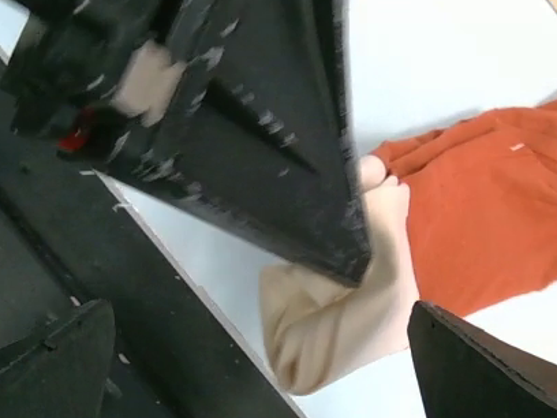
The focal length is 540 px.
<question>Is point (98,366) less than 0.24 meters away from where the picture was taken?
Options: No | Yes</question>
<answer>Yes</answer>
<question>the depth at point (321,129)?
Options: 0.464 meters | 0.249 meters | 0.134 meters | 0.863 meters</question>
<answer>0.134 meters</answer>
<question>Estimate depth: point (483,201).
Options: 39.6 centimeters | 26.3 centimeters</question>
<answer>26.3 centimeters</answer>
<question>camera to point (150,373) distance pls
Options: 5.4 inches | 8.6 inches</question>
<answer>8.6 inches</answer>
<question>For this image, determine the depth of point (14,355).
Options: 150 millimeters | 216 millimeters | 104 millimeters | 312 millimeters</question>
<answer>104 millimeters</answer>
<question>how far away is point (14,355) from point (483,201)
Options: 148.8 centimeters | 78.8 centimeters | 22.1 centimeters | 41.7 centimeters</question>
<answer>22.1 centimeters</answer>
